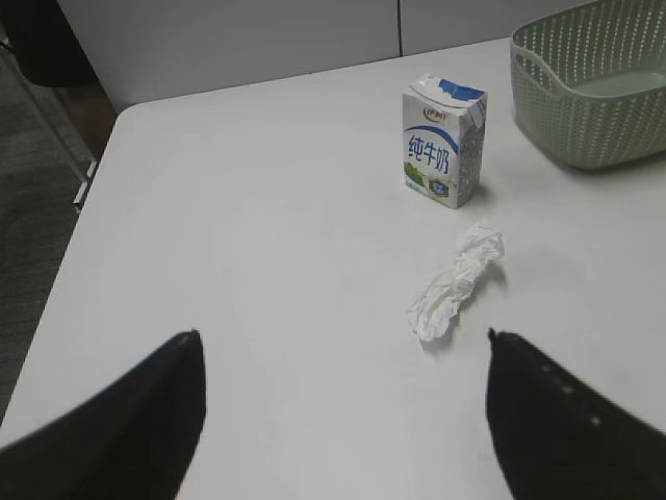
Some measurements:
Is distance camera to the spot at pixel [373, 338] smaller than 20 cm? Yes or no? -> No.
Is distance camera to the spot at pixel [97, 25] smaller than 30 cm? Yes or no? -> No.
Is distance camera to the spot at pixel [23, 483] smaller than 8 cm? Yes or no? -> Yes.
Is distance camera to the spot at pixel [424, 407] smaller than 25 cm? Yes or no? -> No.
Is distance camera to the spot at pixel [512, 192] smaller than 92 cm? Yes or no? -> Yes.
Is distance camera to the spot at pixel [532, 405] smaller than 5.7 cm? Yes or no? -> No.
